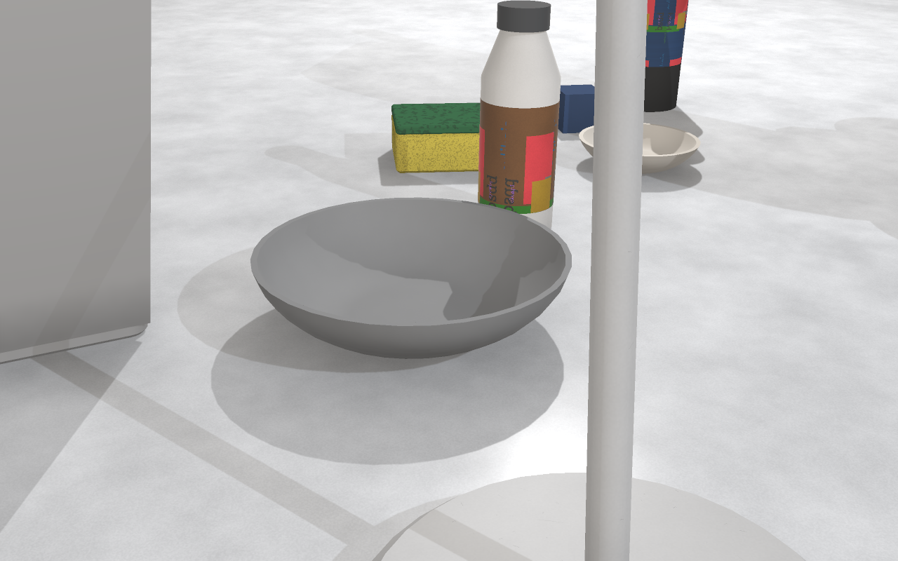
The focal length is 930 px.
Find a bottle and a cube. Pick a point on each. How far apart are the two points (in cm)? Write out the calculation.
Bottle: pixel (520, 113), depth: about 52.2 cm
Cube: pixel (576, 108), depth: about 75.1 cm
Gap across the image: about 7.8 cm
Depth gap = 75.1 - 52.2 = 22.9 cm
Total distance = sqrt(gap across the image^2 + depth gap^2) = sqrt(7.8^2 + 22.9^2) = 24.2 cm
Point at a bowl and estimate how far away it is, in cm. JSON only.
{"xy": [411, 275], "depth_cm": 49.2}
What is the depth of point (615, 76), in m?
0.22
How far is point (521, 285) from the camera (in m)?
0.46
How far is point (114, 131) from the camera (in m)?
0.33
